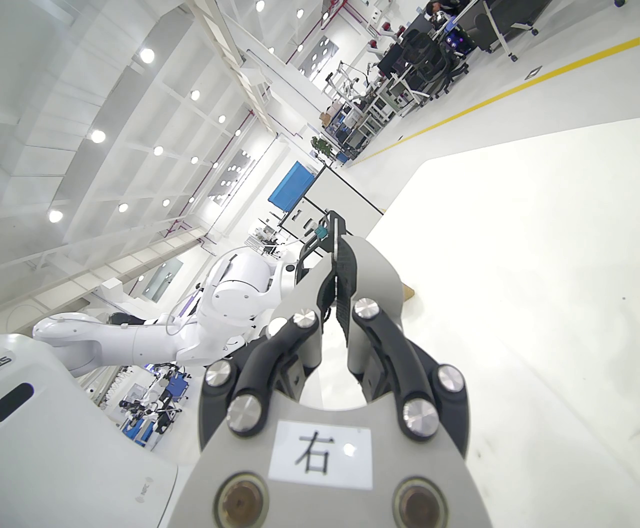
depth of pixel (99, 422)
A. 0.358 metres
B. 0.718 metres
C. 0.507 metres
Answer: A
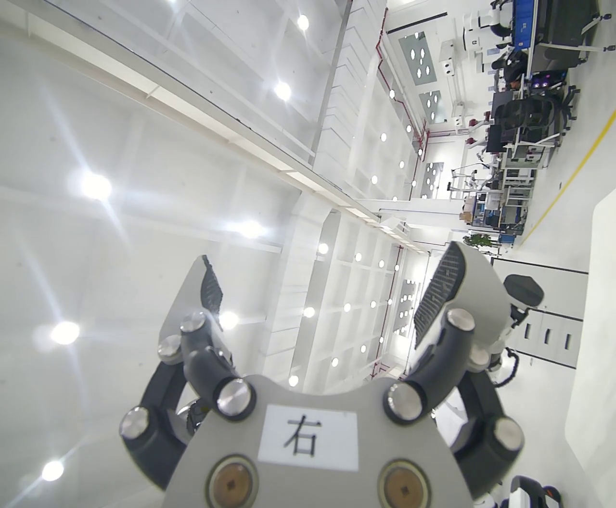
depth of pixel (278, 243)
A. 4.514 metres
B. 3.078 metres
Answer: A
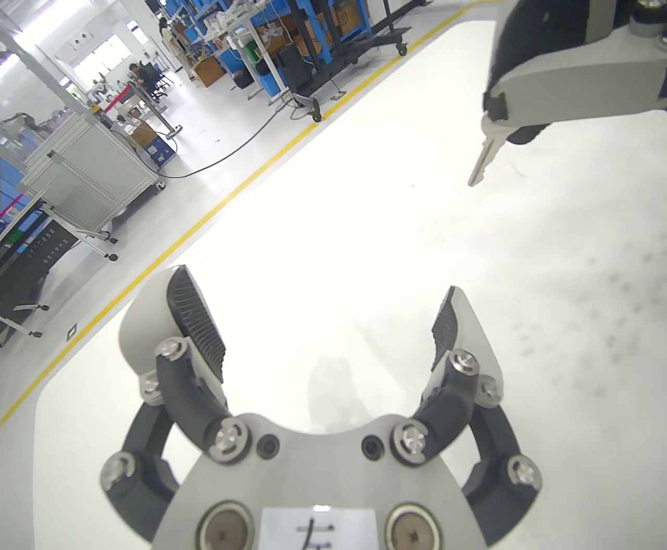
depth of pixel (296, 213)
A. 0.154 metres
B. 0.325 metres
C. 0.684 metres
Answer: B
